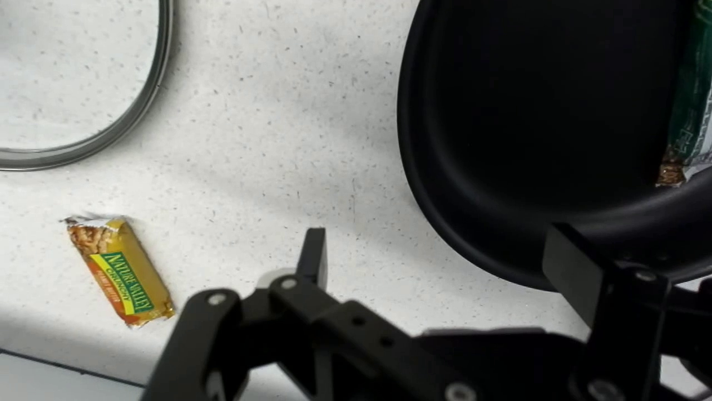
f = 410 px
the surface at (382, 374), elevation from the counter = 0.212 m
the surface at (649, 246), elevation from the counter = 0.037 m
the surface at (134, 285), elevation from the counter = 0.025 m
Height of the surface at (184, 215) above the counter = 0.000 m
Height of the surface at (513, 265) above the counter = 0.055 m
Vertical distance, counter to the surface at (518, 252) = 0.040 m
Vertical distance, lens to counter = 0.256 m
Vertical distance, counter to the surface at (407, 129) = 0.060 m
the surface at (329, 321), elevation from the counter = 0.197 m
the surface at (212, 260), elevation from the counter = 0.000 m
